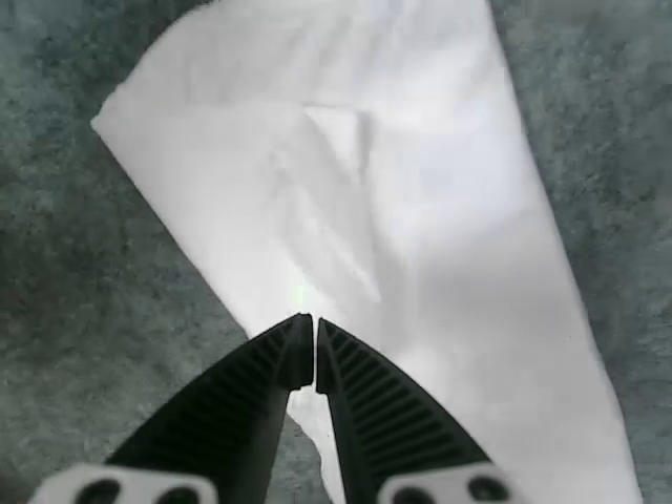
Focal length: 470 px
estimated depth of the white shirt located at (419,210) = 0.185 meters
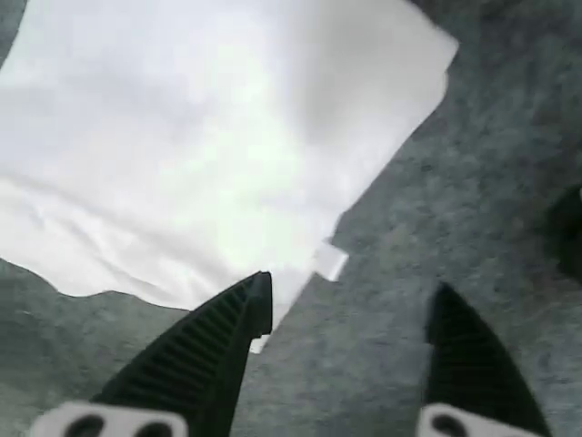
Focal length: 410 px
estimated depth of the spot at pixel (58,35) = 0.170 meters
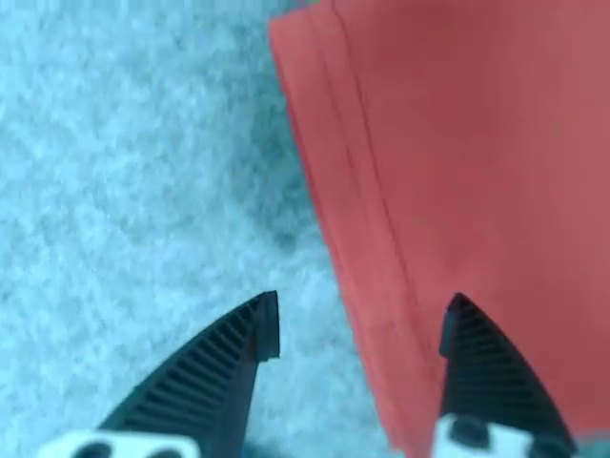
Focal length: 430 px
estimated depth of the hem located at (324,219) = 0.138 meters
